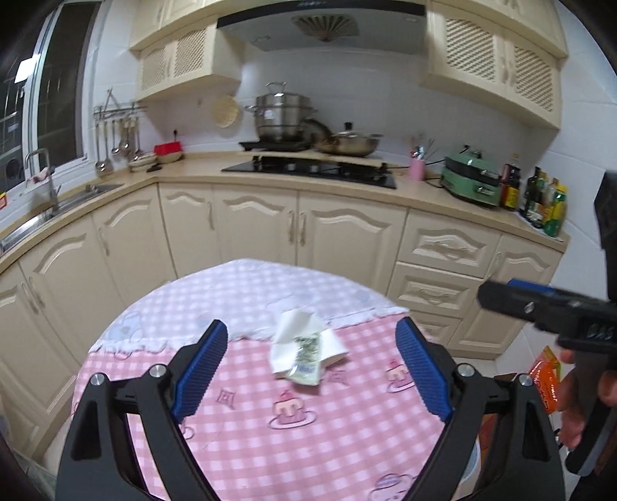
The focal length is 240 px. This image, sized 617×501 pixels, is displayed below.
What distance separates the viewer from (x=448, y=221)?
0.743m

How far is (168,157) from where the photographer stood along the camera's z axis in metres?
1.370

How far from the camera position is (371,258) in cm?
90.9

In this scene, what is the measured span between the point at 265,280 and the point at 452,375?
405 mm

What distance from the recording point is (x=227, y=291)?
410 millimetres

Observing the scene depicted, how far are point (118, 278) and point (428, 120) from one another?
180.5 cm

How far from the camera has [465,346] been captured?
98.7 centimetres

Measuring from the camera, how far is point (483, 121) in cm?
88.9

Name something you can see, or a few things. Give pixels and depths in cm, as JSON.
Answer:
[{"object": "white paper wrapper", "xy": [283, 351], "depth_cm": 28.9}, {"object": "pink checked tablecloth", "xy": [247, 436], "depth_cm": 20.0}]

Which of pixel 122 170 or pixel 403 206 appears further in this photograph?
pixel 122 170

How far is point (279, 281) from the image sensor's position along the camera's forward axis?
44.8 centimetres

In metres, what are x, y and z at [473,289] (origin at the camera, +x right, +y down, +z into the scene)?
(0.693, 0.133, 0.831)

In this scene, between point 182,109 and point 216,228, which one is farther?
point 182,109

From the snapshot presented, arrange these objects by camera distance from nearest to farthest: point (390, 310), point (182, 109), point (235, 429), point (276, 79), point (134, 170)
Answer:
point (235, 429)
point (390, 310)
point (276, 79)
point (134, 170)
point (182, 109)

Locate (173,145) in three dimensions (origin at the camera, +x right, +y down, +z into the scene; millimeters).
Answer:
(-1004, -824, 1387)

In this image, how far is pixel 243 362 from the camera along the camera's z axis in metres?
0.289

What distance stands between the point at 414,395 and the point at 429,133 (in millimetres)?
1280

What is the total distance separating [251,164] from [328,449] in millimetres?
1180
